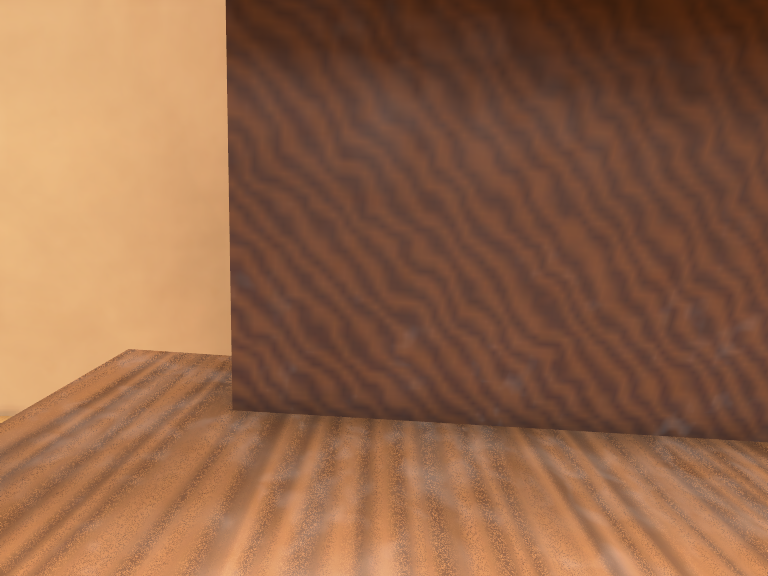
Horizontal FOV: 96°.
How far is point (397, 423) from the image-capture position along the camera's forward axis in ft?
1.129

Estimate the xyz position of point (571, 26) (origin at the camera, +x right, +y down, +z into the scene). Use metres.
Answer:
(0.147, -0.205, 0.273)

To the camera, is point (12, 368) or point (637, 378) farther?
point (12, 368)

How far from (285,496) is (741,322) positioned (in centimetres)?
43.9

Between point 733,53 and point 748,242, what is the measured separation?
16.0 cm

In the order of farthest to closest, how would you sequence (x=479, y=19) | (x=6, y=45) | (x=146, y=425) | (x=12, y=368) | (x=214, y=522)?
(x=12, y=368)
(x=6, y=45)
(x=146, y=425)
(x=479, y=19)
(x=214, y=522)

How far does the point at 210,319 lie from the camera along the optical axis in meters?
0.922

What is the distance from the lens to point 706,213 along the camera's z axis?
0.309 meters

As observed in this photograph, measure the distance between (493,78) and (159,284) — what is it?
923 millimetres

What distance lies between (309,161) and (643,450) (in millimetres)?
411

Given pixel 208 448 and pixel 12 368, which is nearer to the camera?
pixel 208 448

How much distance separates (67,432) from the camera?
11.54 inches

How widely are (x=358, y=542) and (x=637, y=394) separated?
0.305 m

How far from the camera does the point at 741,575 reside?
220 millimetres

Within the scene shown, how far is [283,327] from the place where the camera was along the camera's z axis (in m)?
0.324

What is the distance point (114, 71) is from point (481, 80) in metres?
0.908

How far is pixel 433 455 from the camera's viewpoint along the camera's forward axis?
30.4cm

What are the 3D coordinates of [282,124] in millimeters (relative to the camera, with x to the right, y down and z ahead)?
(-83, -134, 284)

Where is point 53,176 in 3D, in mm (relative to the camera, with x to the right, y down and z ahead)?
(-790, -266, 830)

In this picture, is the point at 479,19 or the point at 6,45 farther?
the point at 6,45

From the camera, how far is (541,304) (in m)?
0.325

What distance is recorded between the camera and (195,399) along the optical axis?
35.5 cm

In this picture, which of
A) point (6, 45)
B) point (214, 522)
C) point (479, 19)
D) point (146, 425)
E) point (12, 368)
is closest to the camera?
point (214, 522)
